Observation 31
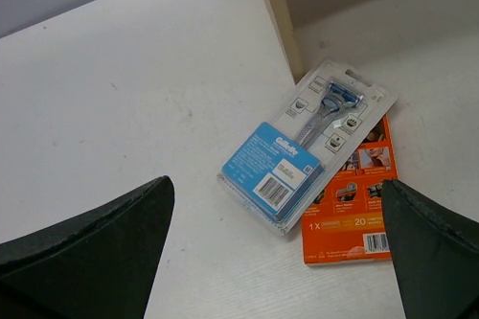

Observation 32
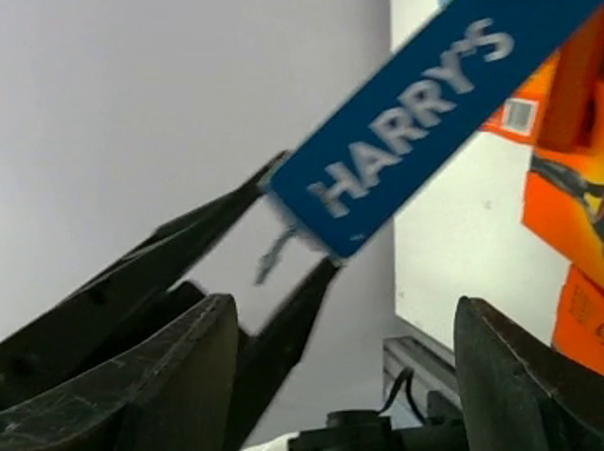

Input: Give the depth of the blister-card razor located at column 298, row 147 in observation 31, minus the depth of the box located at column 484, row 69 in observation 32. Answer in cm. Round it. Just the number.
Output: 19
